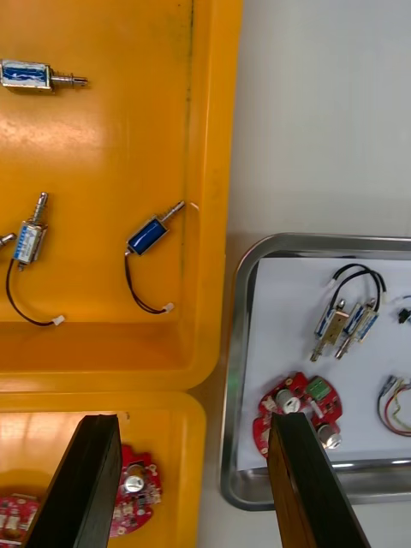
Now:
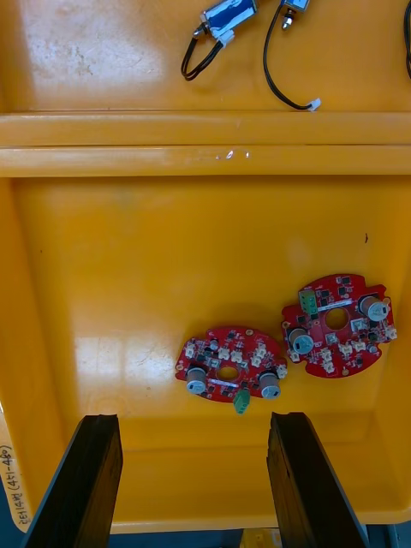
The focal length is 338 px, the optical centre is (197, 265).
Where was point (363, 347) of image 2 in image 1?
[130, 511]
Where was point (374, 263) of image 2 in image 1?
[139, 435]
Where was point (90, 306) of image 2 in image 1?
out of view
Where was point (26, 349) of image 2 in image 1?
out of view
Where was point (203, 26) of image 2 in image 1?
out of view
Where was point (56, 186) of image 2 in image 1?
out of view
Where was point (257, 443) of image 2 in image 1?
out of view
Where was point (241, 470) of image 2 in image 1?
out of view
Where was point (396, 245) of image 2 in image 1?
[155, 420]
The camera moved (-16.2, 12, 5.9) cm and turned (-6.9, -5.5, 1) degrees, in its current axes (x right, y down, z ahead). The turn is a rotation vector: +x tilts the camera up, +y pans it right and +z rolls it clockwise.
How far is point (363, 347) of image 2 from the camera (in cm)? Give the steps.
In image 1: (130, 511)
Lens distortion: too large to triangulate
Depth by eye: about 27.6 cm
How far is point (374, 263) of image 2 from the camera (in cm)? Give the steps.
In image 1: (139, 435)
Lens distortion: small
With the camera's turn undone = (139, 435) rotated by (6.9, 5.5, -1) degrees = (176, 386)
Parallax in x = 176 - 374 = -198 px
Pixels from centre = 176 - 197 = -21 px
Depth = (focal length * move right - pixels from centre * move ahead) / parallax = (338 * (-16.2) - (-21) * 5.9) / (-198) = (-5475.6 - (-123.9)) / (-198) = -5351.7 / (-198) = 27.0 cm
